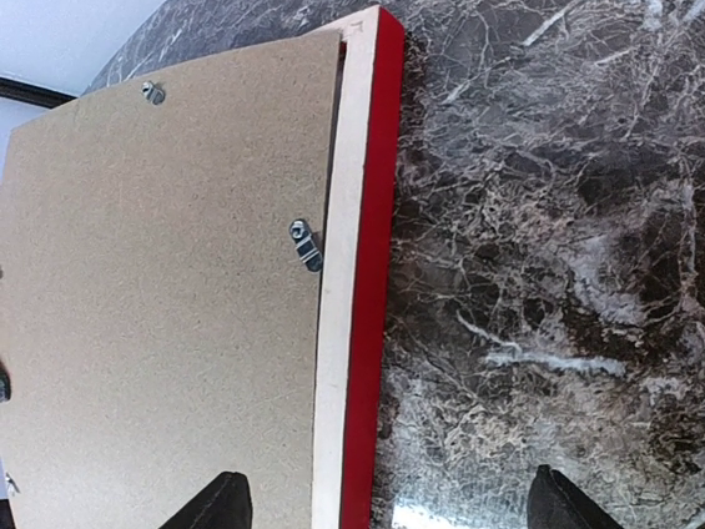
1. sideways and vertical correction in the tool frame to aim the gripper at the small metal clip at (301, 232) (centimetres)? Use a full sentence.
Aligning the claw with the small metal clip at (301, 232) in the gripper frame takes 3.3 cm to the left and 3.6 cm up.
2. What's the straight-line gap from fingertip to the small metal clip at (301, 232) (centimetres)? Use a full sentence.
The small metal clip at (301, 232) sits 10.0 cm from the gripper's fingertips.
